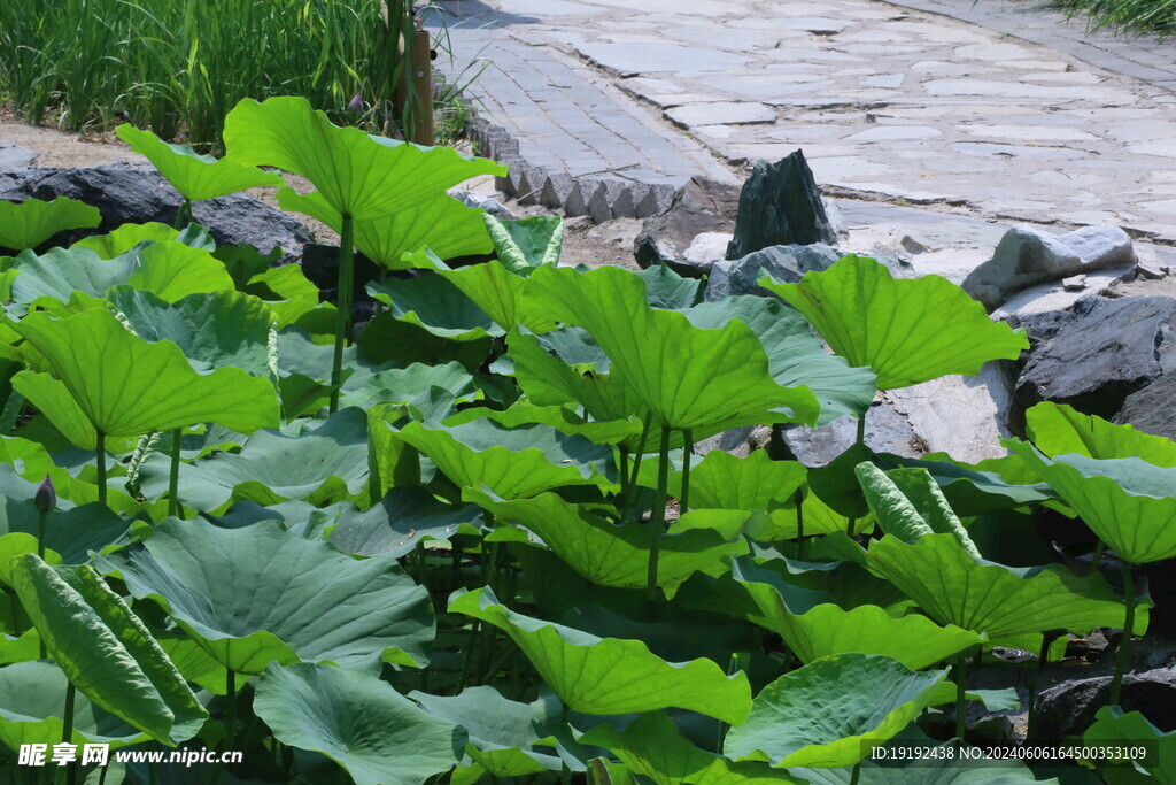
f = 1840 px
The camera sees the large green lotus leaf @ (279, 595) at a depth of two hundred seventy-six centimetres.
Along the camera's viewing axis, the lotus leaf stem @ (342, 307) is three hundred sixty-five centimetres out.
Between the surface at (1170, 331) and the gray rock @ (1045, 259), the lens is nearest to the surface at (1170, 331).
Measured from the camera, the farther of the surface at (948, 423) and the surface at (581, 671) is the surface at (948, 423).
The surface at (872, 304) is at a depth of three hundred eleven centimetres.
